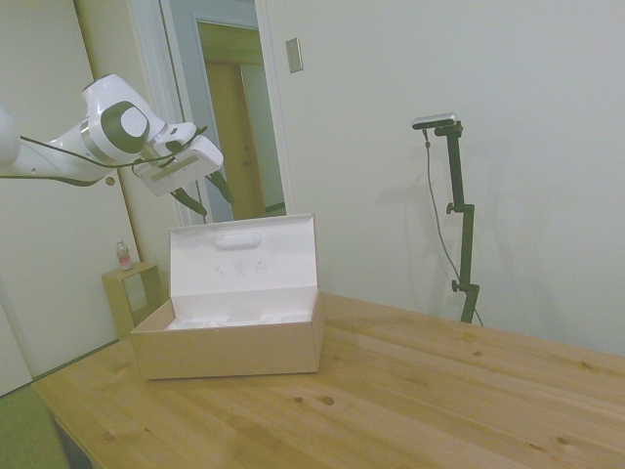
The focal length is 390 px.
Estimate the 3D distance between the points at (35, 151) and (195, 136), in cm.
27.3
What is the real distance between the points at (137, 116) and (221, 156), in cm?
17.8
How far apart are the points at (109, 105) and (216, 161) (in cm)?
21.2
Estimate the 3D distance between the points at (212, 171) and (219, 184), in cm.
3.3
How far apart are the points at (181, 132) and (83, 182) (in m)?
0.201
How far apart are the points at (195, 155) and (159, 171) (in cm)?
10.3
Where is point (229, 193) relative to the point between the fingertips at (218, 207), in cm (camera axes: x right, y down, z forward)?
3.3, -2.9, -3.5
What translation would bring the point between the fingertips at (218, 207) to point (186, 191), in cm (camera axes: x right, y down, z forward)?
-6.9, -3.5, -2.2
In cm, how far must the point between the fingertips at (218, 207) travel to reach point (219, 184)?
8.4
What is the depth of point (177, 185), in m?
0.853
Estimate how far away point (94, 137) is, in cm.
64.6
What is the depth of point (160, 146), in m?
0.758
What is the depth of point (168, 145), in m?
0.757
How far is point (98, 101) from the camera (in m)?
0.668
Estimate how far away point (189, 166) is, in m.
0.811
